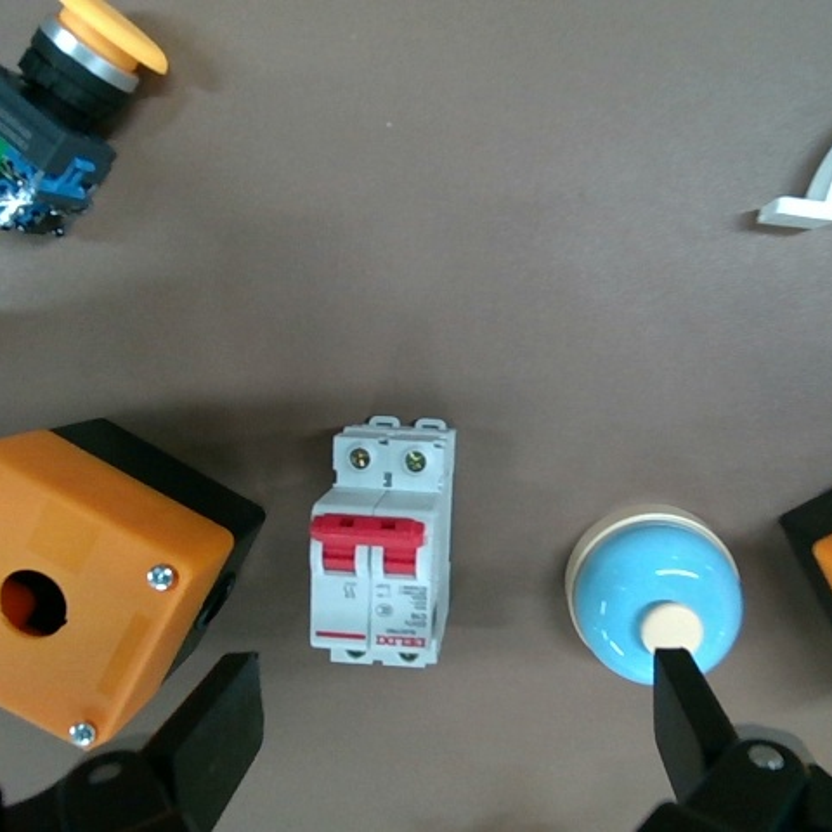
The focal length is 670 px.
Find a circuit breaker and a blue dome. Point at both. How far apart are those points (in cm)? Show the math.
Circuit breaker: at (382, 564), depth ≈ 19.2 cm
Blue dome: at (656, 590), depth ≈ 22.1 cm
Gap across the image ≈ 8.7 cm
Depth gap = 22.1 - 19.2 = 2.9 cm
Straight-line distance = sqrt(gap across the image^2 + depth gap^2) = sqrt(8.7^2 + 2.9^2) = 9.2 cm
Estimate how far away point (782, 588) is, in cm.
25.9
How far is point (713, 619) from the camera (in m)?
0.223
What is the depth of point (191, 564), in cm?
20.1
